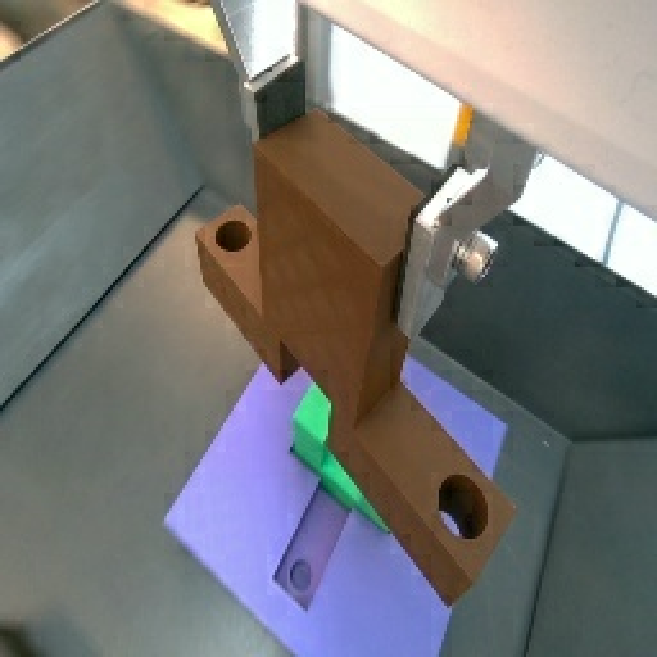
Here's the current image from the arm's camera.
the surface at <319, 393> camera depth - 333 millimeters
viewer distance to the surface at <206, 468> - 358 millimeters
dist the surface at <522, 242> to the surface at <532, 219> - 63 millimeters
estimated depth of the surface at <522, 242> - 381 millimeters
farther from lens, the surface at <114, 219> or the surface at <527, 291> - the surface at <114, 219>
